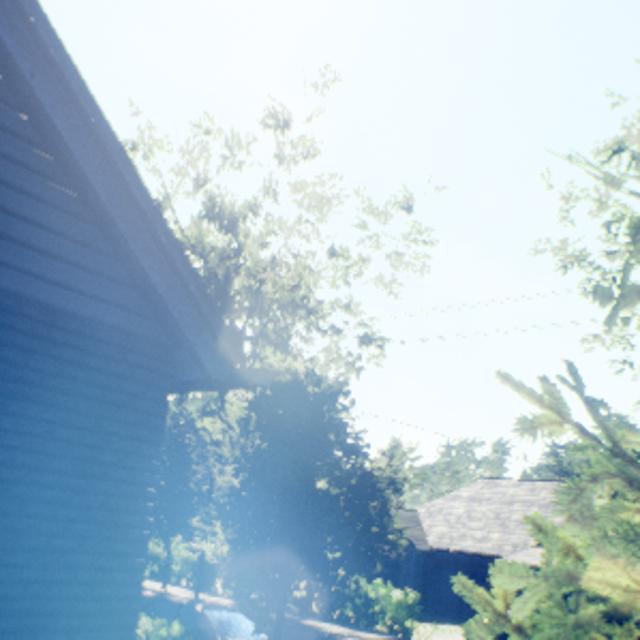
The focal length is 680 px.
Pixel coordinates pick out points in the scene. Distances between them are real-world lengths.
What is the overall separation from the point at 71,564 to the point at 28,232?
244cm

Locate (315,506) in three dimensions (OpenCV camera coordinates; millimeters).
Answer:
(-96, 3525, 12400)

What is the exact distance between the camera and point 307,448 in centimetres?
1252

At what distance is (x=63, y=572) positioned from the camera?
15.4ft

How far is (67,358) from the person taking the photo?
198 inches

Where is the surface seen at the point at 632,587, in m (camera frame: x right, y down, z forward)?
(1.18, 1.03, 2.55)

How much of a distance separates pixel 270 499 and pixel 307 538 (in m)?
1.01

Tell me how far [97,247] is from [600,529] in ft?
13.7

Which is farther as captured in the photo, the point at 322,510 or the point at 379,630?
the point at 379,630

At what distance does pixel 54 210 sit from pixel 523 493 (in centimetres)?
3641

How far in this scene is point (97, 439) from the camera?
511cm

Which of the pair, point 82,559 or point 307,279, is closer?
point 82,559

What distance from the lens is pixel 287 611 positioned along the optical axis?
88.2 feet

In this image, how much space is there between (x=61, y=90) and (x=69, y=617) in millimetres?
3677

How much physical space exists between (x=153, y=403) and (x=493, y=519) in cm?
3366

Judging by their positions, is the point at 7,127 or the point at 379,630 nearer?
the point at 7,127

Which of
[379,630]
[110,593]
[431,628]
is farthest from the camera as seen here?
[431,628]

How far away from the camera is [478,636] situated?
4.20 meters

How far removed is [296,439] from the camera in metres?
13.1

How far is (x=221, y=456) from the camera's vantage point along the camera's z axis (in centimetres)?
1243

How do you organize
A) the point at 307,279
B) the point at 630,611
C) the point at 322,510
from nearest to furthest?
the point at 630,611 → the point at 322,510 → the point at 307,279

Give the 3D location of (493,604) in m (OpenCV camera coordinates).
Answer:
(1.22, 2.02, 4.64)

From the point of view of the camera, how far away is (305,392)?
1243 centimetres
